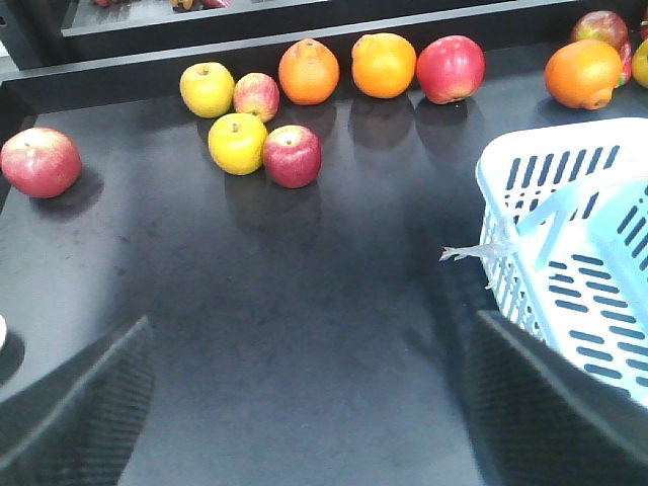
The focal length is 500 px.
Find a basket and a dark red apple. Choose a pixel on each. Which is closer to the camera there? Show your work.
Basket: at (577, 250), depth ≈ 55.4 cm
Dark red apple: at (291, 147), depth ≈ 61.1 cm
Compare the depths: 55.4 < 61.1
Answer: basket
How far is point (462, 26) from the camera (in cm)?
76.8
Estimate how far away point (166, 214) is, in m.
0.643
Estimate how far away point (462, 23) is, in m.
0.763
